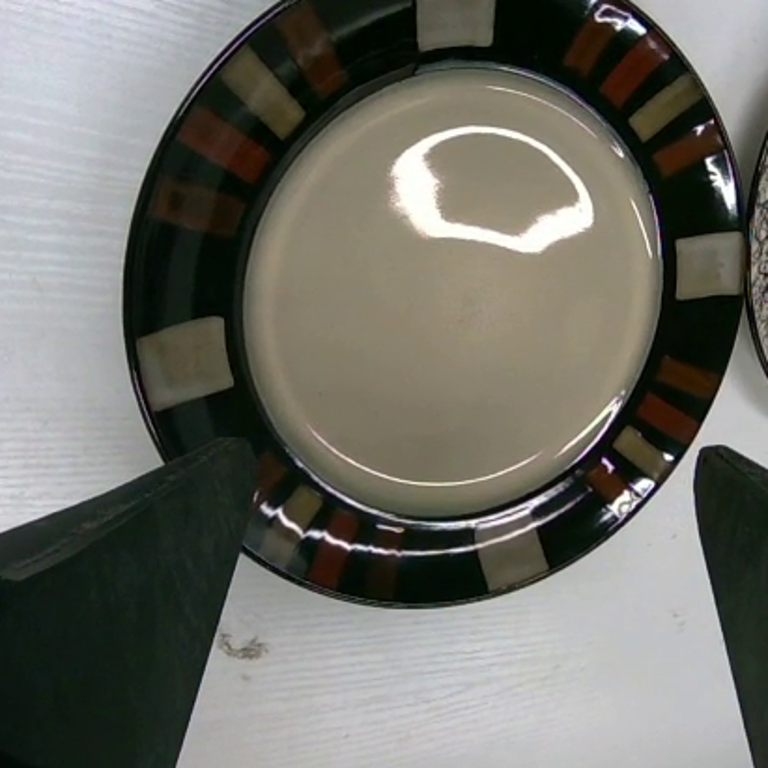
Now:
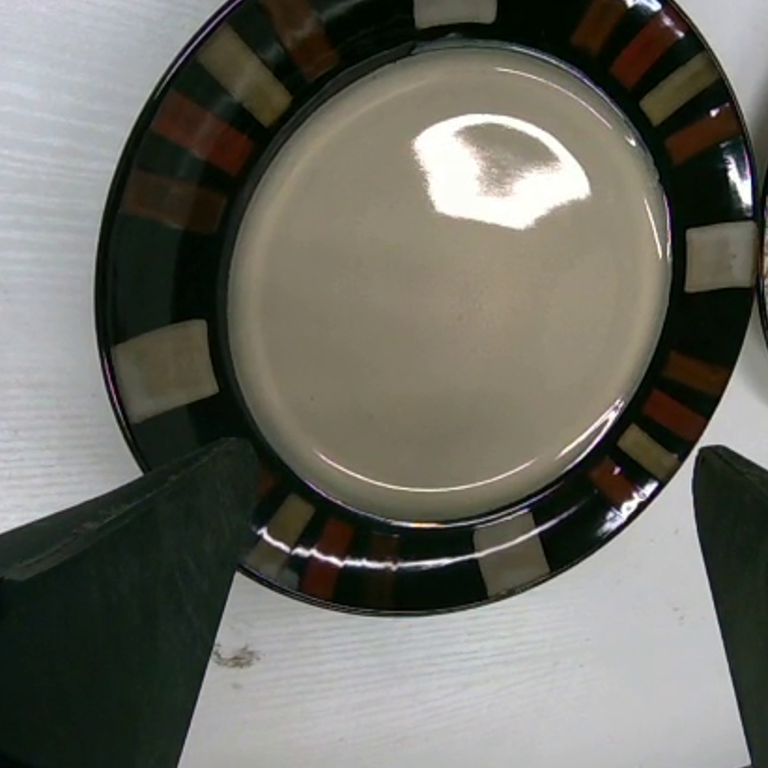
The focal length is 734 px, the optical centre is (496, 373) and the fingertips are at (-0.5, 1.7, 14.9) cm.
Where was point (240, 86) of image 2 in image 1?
[256, 100]
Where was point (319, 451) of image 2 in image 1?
[327, 443]
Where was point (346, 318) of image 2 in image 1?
[354, 318]
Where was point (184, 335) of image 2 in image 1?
[203, 330]
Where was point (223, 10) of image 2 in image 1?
[244, 33]
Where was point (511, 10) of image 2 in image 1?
[506, 34]
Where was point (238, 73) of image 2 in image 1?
[255, 88]
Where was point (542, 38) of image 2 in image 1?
[536, 60]
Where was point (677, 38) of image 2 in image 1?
[662, 60]
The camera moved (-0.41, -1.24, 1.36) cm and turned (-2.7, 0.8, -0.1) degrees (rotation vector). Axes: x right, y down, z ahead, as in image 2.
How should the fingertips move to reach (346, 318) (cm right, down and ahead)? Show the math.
In image 1: (354, 318)
Lens distortion: small
Without the rotation = (354, 318) rotated by (2.7, -0.8, 0.1) degrees = (343, 283)
Parallax in y = 283 − 318 = -35 px
Pixels from centre = 283 − 373 = -90 px
Depth = (focal length × move down − pixels from centre × move ahead) ÷ parallax = (734 × (-1.24) − (-90) × 1.36) ÷ (-35) = (-910.16 − (-122.4)) ÷ (-35) = -787.76 ÷ (-35) = 22.5 cm
Right of the camera = (x − centre x) × depth ÷ focal length = (346 − 496) × 22.5 ÷ 734 = -4.6 cm
Down from the camera = (y − centre y) × depth ÷ focal length = (318 − 373) × 22.5 ÷ 734 = -1.7 cm
Offset = (right, down, depth) − fingertips = (-4.6, -1.7, 22.5) − (-0.5, 1.7, 14.9) = (-4.1, -3.4, 7.6) cm
If I closed now, would that point be between the fingertips? no
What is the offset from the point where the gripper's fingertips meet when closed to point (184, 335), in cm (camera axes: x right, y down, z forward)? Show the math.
In image 1: (203, 330)
Lens distortion: small
Without the rotation = (203, 330) rotated by (2.7, -0.8, 0.1) degrees = (190, 294)
Parallax in y = 294 − 335 = -41 px
Pixels from centre = 294 − 373 = -79 px
Depth = (focal length × move down − pixels from centre × move ahead) ÷ parallax = (734 × (-1.24) − (-79) × 1.36) ÷ (-41) = (-910.16 − (-107.44)) ÷ (-41) = -802.72 ÷ (-41) = 19.6 cm
Right of the camera = (x − centre x) × depth ÷ focal length = (184 − 496) × 19.6 ÷ 734 = -8.3 cm
Down from the camera = (y − centre y) × depth ÷ focal length = (335 − 373) × 19.6 ÷ 734 = -1.0 cm
Offset = (right, down, depth) − fingertips = (-8.3, -1.0, 19.6) − (-0.5, 1.7, 14.9) = (-7.8, -2.7, 4.7) cm
If I closed now, would that point be between the fingertips? no
